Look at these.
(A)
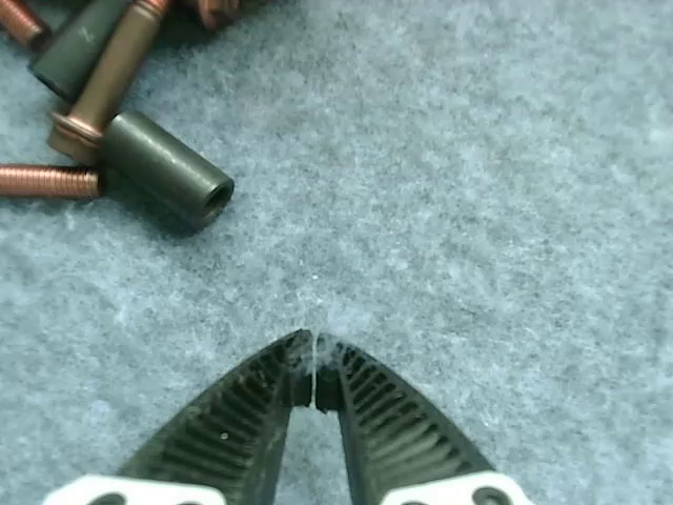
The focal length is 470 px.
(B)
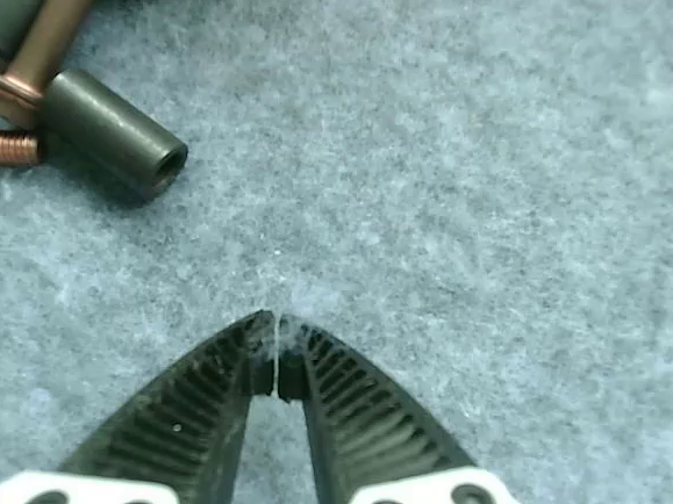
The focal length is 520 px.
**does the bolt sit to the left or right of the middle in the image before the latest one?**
Left.

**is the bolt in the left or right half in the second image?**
Left.

